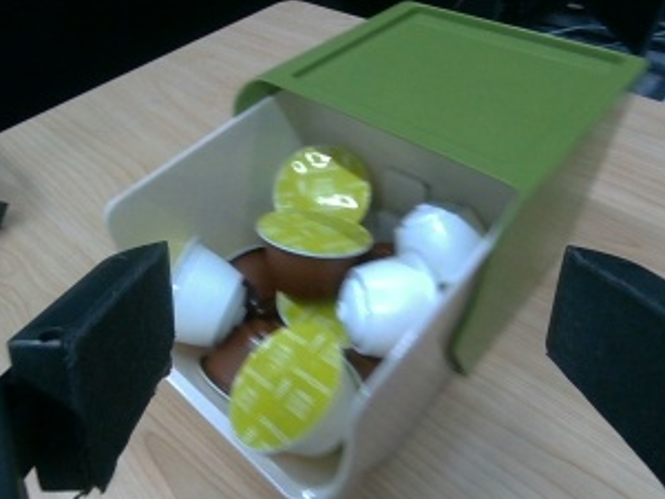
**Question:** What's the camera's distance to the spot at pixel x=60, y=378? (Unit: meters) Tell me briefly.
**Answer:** 0.059 metres from the camera.

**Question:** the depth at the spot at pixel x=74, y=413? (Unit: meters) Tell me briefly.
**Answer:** Around 0.061 metres.

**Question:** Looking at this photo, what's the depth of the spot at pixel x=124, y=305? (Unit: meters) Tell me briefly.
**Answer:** Approximately 0.071 metres.

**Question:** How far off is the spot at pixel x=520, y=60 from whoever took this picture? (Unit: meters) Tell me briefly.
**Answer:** 0.241 metres from the camera.

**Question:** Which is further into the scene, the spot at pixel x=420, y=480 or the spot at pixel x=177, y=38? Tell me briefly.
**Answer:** I'd go with the spot at pixel x=177, y=38.

